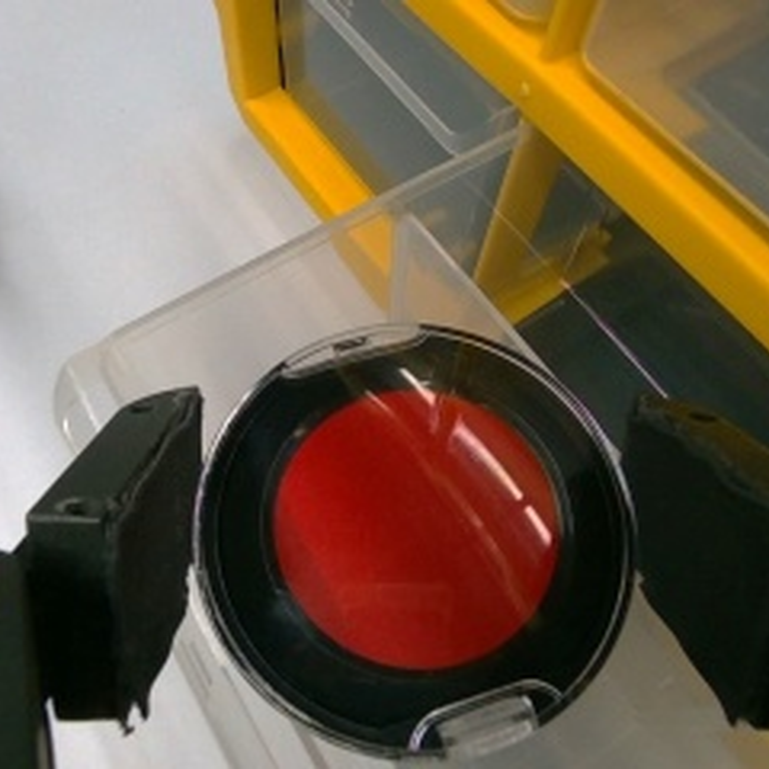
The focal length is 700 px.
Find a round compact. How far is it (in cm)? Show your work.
Location: (414, 523)
Edge pixels: (202, 595), (620, 481)
Apparent size = sqrt((620 - 202)**2 + (595 - 481)**2) = 433 px
Real size ~ 5.4 cm
Distance = focal length * real size / apparent size = 700 * 5.4 / 433 = 8.7 cm
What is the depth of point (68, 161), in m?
0.277
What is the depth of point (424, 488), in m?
0.088
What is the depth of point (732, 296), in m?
0.128
